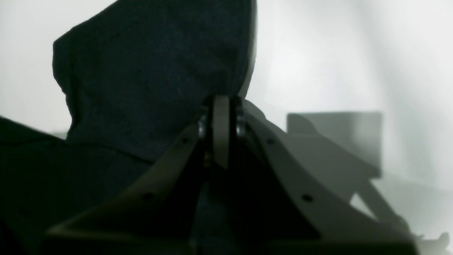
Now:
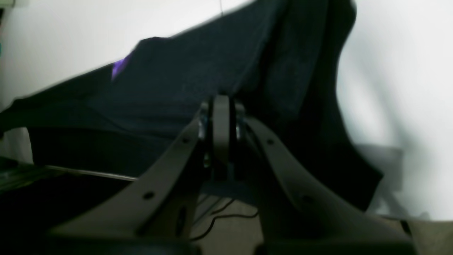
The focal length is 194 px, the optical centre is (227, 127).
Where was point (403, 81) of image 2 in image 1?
out of view
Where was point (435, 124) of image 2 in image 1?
out of view
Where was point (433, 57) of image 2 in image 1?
out of view
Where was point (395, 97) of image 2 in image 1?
out of view
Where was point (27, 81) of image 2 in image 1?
out of view
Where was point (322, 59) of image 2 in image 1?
out of view
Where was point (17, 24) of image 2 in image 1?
out of view
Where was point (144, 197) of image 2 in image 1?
on the gripper
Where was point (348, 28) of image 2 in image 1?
out of view
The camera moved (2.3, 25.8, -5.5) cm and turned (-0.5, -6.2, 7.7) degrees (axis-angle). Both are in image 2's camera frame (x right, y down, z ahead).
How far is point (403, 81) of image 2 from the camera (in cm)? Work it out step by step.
Same point in image 1: out of view, so can't triangulate
Estimated depth ≈ 13.7 cm
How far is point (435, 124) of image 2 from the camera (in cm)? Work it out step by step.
Same point in image 1: out of view, so can't triangulate
Estimated depth ≈ 13.2 cm
